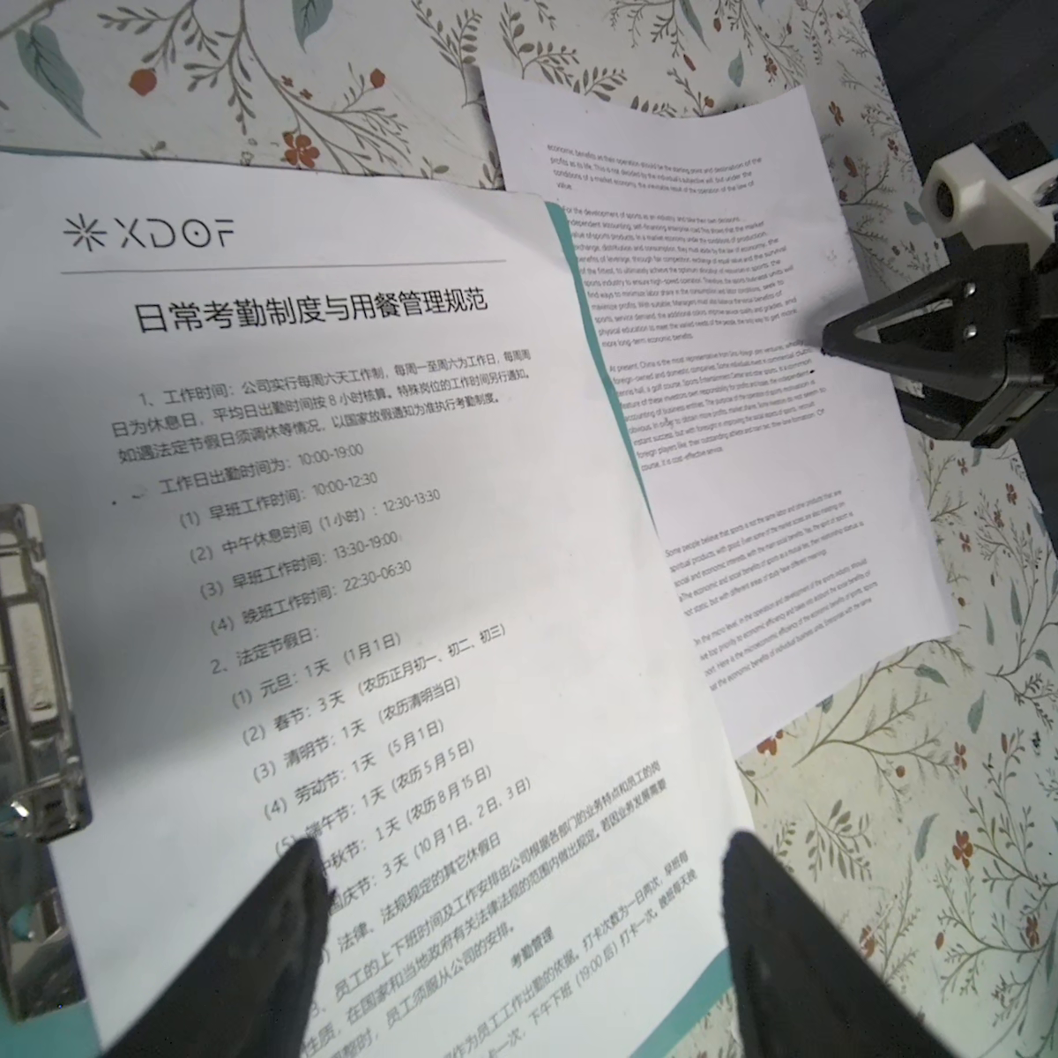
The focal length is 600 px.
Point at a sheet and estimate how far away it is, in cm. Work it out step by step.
Pixel: (712, 244)
Opposite edges: (645, 113), (868, 666)
Apparent size = √((868 − 645)² + (666 − 113)²) = 596 px
Actual size ≈ 29.9 cm
Depth = focal length × actual size ÷ apparent size = 600 × 29.9 ÷ 596 = 30.1 cm
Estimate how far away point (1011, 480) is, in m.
0.45
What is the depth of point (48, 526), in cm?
15.0
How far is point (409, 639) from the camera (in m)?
0.19
